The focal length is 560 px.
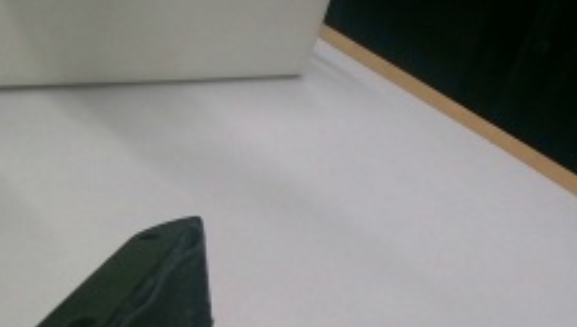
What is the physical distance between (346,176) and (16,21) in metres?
0.203

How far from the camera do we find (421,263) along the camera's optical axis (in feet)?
0.970

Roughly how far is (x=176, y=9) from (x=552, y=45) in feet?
4.585

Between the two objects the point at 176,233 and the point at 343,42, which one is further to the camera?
the point at 343,42

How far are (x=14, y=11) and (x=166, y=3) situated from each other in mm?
85

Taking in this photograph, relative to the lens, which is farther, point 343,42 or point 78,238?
point 343,42

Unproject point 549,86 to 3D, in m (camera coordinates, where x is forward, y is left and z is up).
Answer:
(1.543, -0.749, 0.224)

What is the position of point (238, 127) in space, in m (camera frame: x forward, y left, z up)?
(0.380, 0.031, 0.023)

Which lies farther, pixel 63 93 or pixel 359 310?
pixel 63 93

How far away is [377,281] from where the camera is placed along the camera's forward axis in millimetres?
275

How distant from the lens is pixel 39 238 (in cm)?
25.1

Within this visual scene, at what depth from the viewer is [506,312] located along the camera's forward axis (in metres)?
0.275

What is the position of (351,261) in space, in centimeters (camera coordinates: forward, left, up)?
(28.4, -3.3, -5.0)

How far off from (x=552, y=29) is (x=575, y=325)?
1.412 meters

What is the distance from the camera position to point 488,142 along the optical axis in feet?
1.536

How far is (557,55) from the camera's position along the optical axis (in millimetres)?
1507

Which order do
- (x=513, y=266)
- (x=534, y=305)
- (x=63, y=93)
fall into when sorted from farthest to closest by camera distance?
1. (x=63, y=93)
2. (x=513, y=266)
3. (x=534, y=305)

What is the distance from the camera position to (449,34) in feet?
5.122

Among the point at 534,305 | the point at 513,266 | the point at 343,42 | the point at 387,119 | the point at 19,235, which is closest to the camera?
the point at 19,235

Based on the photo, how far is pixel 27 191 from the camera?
27.6 centimetres

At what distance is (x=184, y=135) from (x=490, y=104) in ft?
4.674

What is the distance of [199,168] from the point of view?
326 mm

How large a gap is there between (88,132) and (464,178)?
0.819 ft
